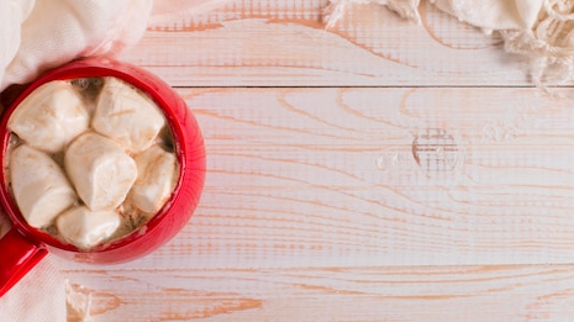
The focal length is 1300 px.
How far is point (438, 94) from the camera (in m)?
0.69
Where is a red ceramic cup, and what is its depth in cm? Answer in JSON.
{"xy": [122, 248], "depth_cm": 60.2}
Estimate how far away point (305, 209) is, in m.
0.68
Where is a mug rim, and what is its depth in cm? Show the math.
Location: (82, 73)
Opposite edges: (32, 238), (143, 70)
Size in pixels = √((143 − 32)² + (238 − 70)²) = 201 px
True size ≈ 9.4 cm
Depth = focal length × true size ÷ size in pixels = 1300 × 9.4 ÷ 201 = 60.8 cm
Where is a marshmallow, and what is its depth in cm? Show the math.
Location: (51, 116)
Opposite edges: (14, 132), (84, 103)
Size in pixels = √((84 − 14)² + (132 − 103)²) = 76 px
True size ≈ 3.5 cm
Depth = focal length × true size ÷ size in pixels = 1300 × 3.5 ÷ 76 = 59.9 cm
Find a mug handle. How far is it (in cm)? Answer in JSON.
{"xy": [4, 265], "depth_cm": 59.2}
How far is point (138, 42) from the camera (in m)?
0.68
